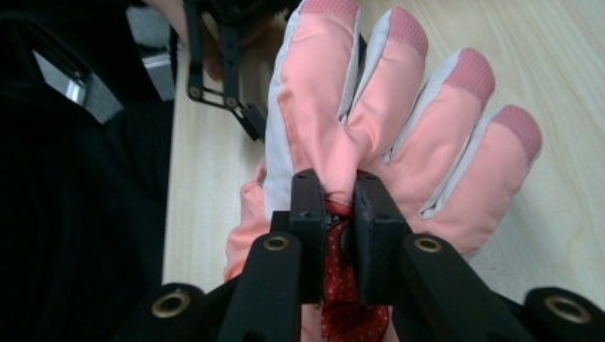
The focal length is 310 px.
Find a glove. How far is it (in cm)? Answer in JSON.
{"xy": [450, 156], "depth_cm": 10.2}
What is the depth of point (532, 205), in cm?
18.0
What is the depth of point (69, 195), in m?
0.279
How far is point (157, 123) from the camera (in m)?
0.333
